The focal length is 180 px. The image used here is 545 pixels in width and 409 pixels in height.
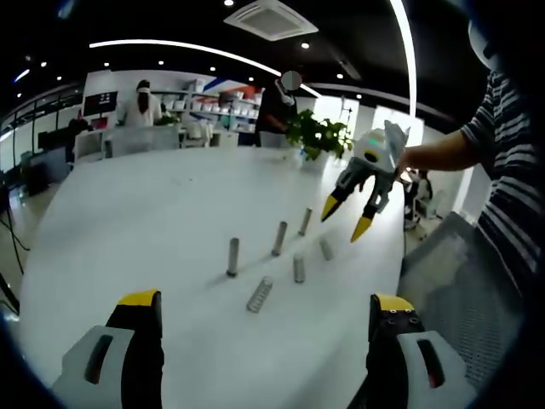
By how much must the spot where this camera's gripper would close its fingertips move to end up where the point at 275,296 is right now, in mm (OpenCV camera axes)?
(4, 50, 95)

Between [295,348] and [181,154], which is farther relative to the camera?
[181,154]

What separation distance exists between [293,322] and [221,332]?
0.081 meters

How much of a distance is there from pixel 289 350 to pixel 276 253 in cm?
15.7

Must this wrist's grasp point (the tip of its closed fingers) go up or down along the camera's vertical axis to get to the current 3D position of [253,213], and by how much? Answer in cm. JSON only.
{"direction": "up", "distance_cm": 5.2}

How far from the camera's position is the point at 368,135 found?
22.5 cm

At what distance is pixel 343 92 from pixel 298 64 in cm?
159.5

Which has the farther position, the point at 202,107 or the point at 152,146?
the point at 202,107

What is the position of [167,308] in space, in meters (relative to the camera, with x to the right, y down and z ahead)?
(-0.115, 0.110, 0.158)

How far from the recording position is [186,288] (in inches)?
7.52

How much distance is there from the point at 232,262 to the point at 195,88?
16.700ft

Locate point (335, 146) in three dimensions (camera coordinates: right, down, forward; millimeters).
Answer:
(334, -323, 834)

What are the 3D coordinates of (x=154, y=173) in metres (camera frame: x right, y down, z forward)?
(-0.402, -0.130, 0.530)

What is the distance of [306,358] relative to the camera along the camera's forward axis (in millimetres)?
135

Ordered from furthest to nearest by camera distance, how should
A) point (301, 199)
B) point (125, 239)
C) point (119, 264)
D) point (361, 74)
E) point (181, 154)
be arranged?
point (361, 74) → point (181, 154) → point (301, 199) → point (125, 239) → point (119, 264)

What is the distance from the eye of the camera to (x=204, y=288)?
0.198 m

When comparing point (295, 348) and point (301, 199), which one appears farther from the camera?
point (301, 199)

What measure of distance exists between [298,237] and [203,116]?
4.854 metres

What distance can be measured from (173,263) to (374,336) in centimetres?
24.6

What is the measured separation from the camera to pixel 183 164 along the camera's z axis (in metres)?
0.670

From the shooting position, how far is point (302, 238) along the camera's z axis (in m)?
0.341

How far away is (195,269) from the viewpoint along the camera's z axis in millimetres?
222

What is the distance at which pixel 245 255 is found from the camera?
0.890 ft

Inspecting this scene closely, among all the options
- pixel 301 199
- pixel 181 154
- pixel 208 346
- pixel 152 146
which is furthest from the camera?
pixel 152 146

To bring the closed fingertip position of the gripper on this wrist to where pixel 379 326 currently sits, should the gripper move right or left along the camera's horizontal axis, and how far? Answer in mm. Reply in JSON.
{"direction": "right", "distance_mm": 53}

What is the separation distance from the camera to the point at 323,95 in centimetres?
468.7

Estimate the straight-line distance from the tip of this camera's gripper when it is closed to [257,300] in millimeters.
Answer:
94
